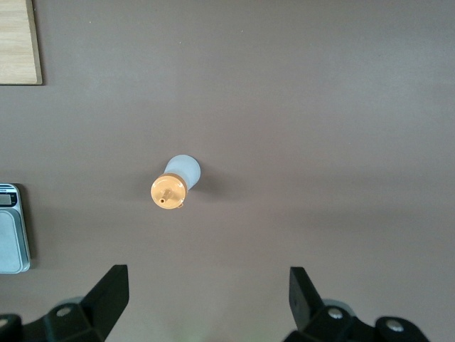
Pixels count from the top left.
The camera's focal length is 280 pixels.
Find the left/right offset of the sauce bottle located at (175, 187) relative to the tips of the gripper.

Left 0.068 m

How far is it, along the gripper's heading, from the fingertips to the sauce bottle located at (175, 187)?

0.252 m

